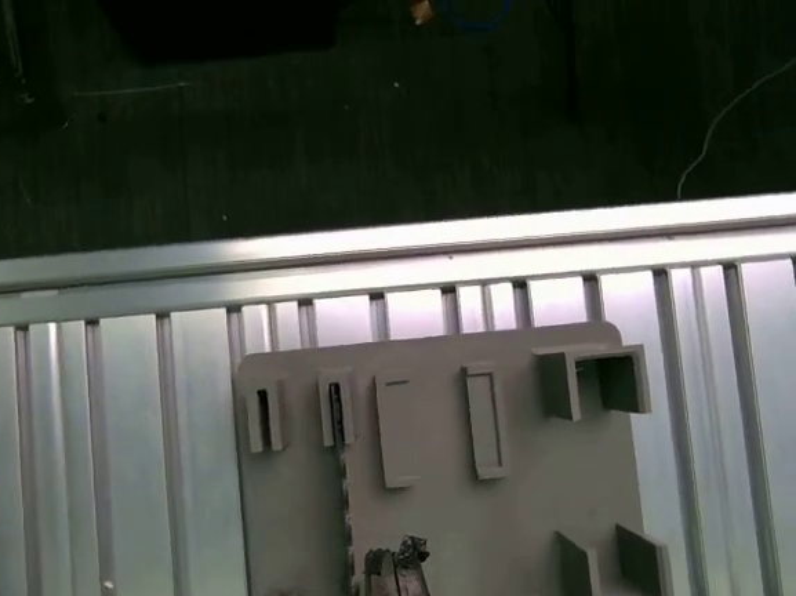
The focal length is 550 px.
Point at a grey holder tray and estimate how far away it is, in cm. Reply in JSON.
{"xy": [490, 444], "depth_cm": 28.0}
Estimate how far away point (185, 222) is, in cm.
111.6
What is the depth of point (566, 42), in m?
1.068
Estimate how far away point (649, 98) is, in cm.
114.8
